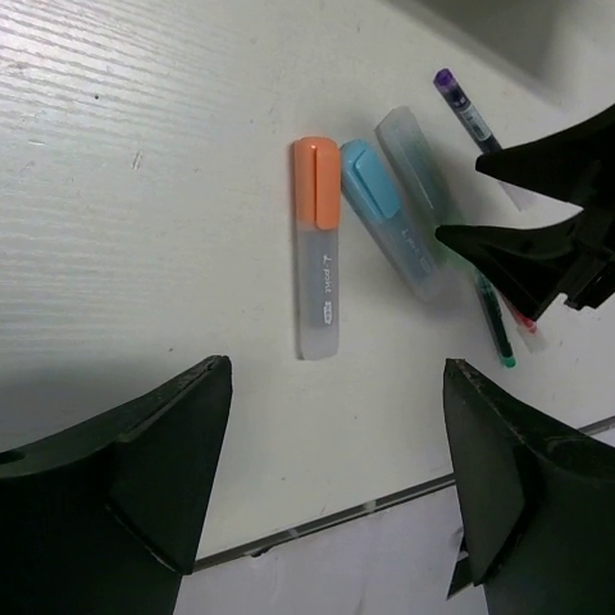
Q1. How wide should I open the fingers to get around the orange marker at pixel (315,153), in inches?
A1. Around 0.8in.

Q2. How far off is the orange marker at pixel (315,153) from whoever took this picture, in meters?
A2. Around 0.246m.

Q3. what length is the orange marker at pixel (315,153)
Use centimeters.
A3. Around 11.9cm.

